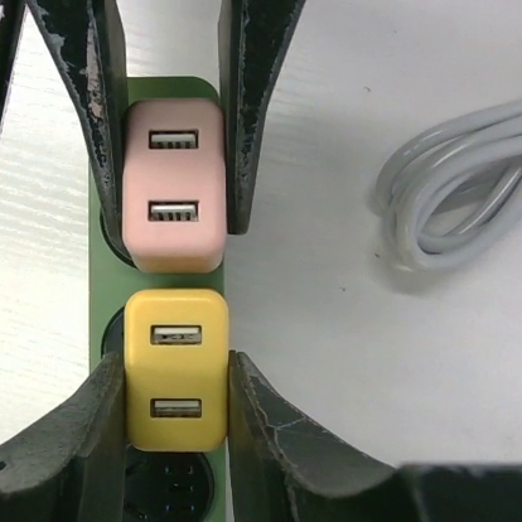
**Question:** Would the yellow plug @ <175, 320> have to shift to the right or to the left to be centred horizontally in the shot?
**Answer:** Right.

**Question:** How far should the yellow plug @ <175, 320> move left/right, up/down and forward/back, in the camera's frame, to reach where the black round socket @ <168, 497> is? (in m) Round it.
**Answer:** 0.00 m to the left; 0.06 m down; 0.05 m forward.

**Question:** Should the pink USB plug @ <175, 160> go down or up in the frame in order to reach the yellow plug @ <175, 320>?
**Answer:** Down.

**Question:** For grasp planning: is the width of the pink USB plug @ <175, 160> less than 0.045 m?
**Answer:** Yes.

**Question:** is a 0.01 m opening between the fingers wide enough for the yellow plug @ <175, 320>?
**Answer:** No.

